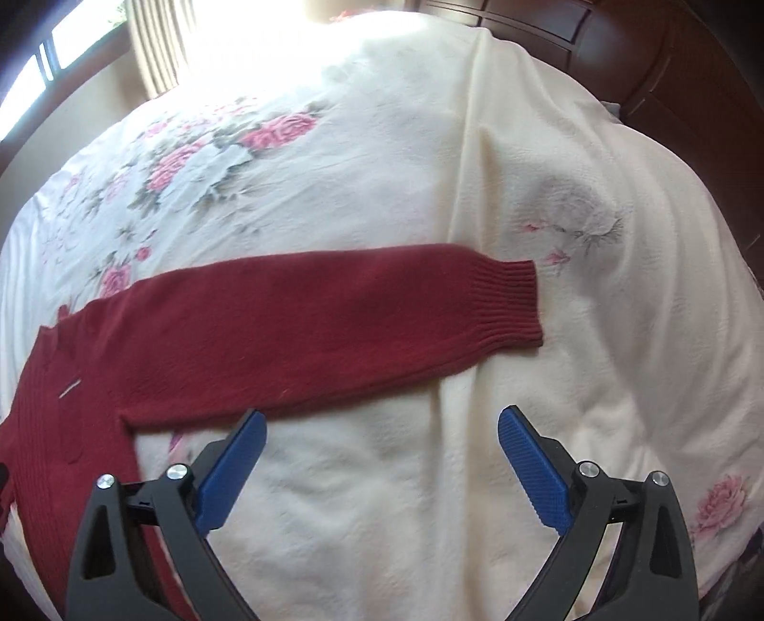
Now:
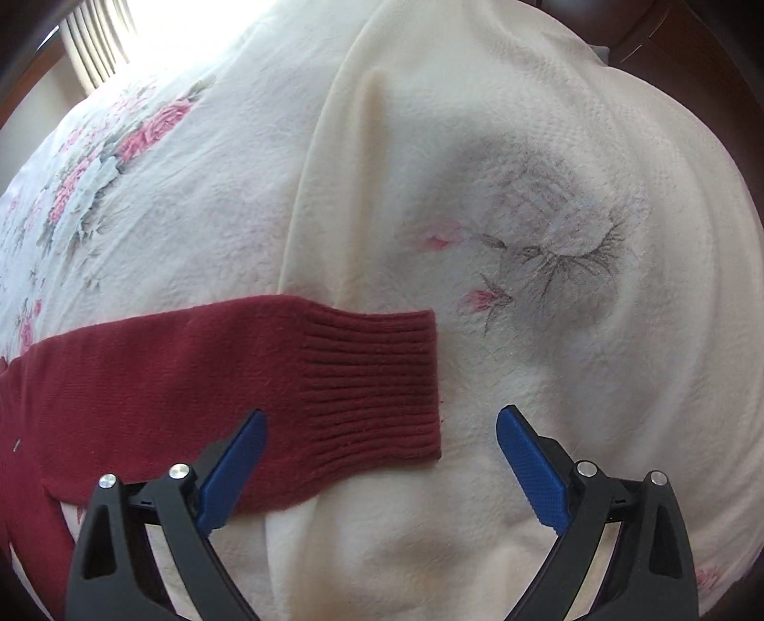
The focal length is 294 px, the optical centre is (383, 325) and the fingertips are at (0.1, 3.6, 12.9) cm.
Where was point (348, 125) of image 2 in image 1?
[475, 159]
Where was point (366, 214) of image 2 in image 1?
[491, 209]
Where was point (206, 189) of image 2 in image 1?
[369, 181]
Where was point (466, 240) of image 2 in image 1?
[546, 227]
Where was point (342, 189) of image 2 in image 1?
[480, 194]
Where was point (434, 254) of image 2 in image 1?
[530, 233]
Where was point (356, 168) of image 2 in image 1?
[482, 184]
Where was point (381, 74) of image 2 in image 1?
[484, 129]
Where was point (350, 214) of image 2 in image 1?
[482, 209]
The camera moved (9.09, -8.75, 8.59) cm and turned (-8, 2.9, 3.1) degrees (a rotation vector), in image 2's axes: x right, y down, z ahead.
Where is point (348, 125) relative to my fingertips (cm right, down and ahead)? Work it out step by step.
Match in image 1: (475, 159)
Lens distortion: too large to triangulate
Estimated depth ~ 14.0 cm
Right of the camera ~ -2.0 cm
Down from the camera ~ -11.5 cm
From the fingertips = (right, down, depth) - fingertips = (-2.0, -11.5, 14.0) - (0.1, 3.6, 12.9) = (-2.1, -15.1, 1.1) cm
Would the fingertips close on that exact spot? no
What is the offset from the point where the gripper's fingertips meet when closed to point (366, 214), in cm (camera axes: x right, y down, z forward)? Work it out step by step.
Match in image 1: (491, 209)
Lens distortion: too large to triangulate
Estimated depth ~ 14.2 cm
Right of the camera ~ -0.9 cm
Down from the camera ~ -5.7 cm
From the fingertips = (right, down, depth) - fingertips = (-0.9, -5.7, 14.2) - (0.1, 3.6, 12.9) = (-1.0, -9.3, 1.3) cm
Would the fingertips close on that exact spot? no
